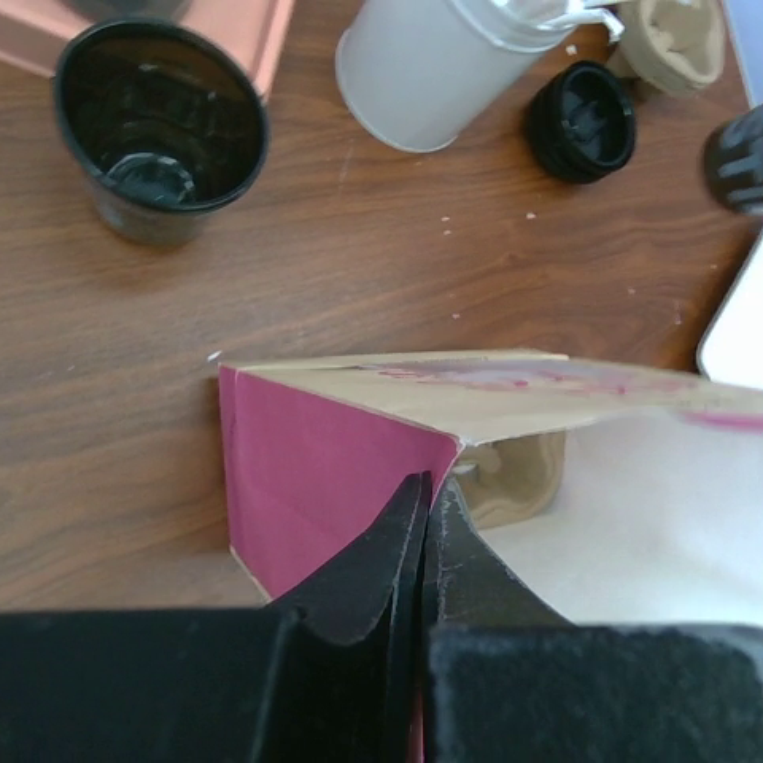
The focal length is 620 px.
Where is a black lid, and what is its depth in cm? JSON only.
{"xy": [580, 123], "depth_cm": 50.6}
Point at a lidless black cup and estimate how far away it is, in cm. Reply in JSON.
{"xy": [161, 118], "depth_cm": 32.3}
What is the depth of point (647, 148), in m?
0.599
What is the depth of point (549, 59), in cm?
54.5
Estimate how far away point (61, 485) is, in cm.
32.1
